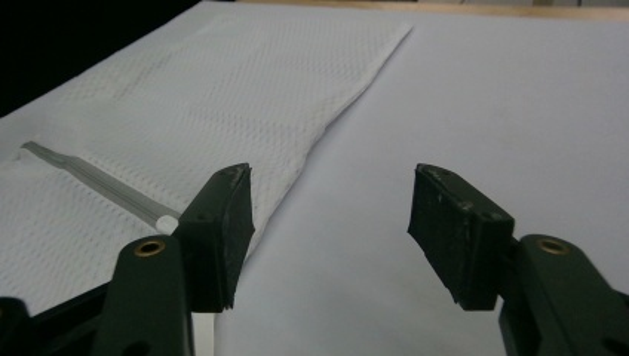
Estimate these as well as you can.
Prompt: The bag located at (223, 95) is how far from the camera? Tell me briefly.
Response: The camera is 328 millimeters from the bag located at (223, 95).

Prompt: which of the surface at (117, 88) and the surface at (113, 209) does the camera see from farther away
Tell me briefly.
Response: The more distant is the surface at (117, 88).

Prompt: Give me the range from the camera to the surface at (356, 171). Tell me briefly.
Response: Roughly 214 millimeters.

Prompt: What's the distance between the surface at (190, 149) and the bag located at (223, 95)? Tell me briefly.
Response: About 81 millimeters apart.

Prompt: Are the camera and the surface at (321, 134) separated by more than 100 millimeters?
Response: Yes.

